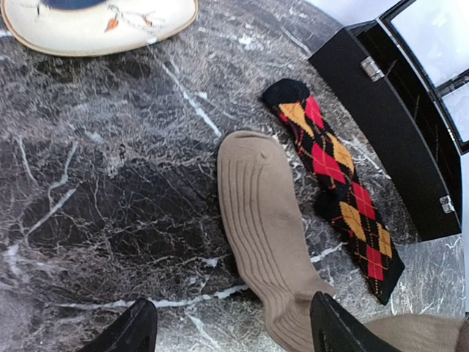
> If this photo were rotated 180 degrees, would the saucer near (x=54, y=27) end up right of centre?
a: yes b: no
a
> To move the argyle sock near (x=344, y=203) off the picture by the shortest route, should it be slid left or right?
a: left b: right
b
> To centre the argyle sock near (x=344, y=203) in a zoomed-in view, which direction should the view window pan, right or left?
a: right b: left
a
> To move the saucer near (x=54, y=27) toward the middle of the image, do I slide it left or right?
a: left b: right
b
